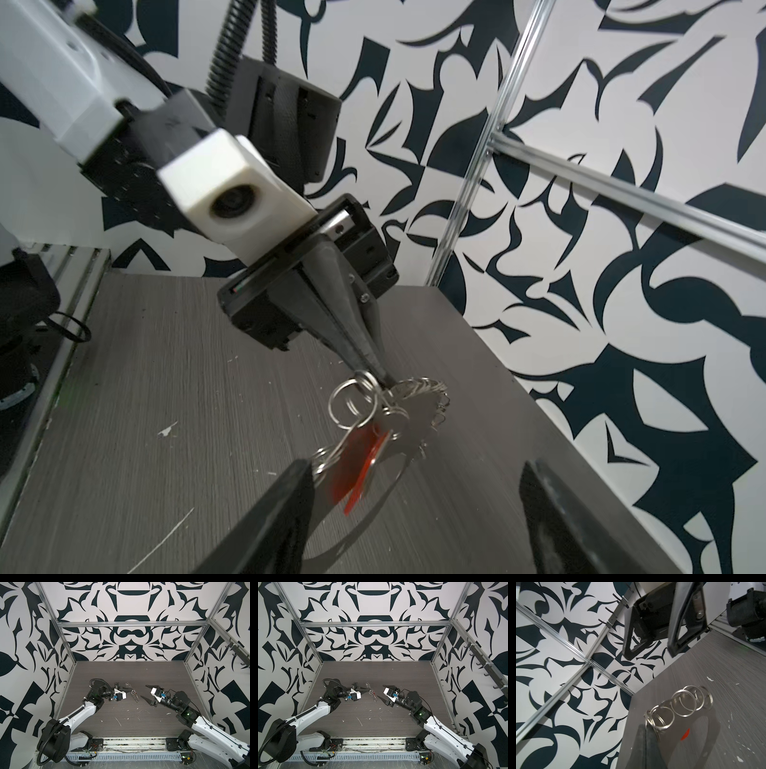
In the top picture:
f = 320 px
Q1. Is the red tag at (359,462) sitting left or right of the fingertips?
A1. Going by the photo, left.

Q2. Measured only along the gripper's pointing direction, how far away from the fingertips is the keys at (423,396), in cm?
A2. 6.3 cm more.

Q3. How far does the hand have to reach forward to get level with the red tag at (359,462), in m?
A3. About 0.040 m, forward only.

